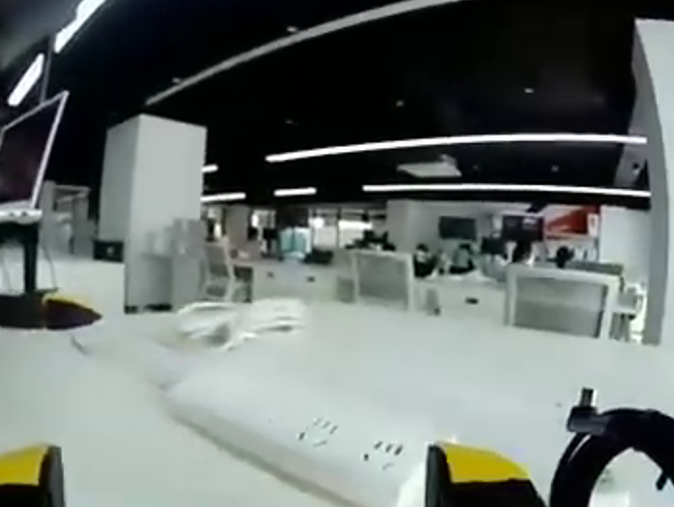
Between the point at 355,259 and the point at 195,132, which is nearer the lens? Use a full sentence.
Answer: In the comparison between the point at 195,132 and the point at 355,259, the closer to the camera is the point at 355,259.
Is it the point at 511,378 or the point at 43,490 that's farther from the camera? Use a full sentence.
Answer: In terms of distance to the camera, between the point at 511,378 and the point at 43,490 the larger belongs to the point at 511,378.
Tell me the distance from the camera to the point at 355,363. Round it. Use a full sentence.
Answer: Looking through the camera, the point at 355,363 is about 20 inches away.
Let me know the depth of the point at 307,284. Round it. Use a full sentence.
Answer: Seen from the camera, the point at 307,284 lies at a depth of 115 inches.
